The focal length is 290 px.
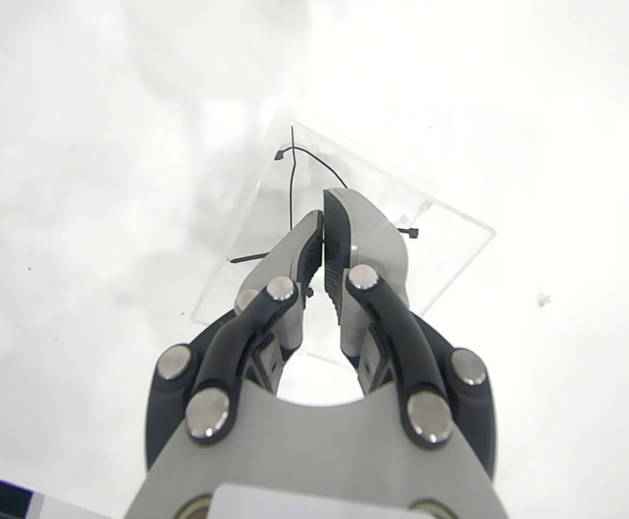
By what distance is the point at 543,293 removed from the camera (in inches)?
7.59

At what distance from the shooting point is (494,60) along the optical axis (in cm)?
11.4

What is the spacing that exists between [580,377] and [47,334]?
1.227 ft

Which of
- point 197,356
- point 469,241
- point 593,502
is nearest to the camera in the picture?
point 197,356

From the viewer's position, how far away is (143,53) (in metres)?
0.106

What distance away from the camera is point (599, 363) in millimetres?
236

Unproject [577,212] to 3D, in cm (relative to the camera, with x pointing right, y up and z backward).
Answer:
(15.1, 2.8, -16.0)

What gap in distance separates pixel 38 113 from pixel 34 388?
183 millimetres

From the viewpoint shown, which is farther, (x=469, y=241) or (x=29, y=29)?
(x=469, y=241)

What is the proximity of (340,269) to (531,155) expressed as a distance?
0.407 feet

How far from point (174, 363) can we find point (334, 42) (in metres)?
0.127

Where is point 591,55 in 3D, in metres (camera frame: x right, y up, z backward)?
(0.127, 0.093, -0.115)

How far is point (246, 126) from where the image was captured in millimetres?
125

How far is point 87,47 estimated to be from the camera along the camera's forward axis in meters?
0.104

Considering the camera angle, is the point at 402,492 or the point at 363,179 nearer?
the point at 402,492

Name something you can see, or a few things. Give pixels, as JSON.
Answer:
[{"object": "clear square plate", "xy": [446, 252]}]

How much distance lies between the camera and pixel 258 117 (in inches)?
4.84

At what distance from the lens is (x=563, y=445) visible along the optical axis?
0.300 meters
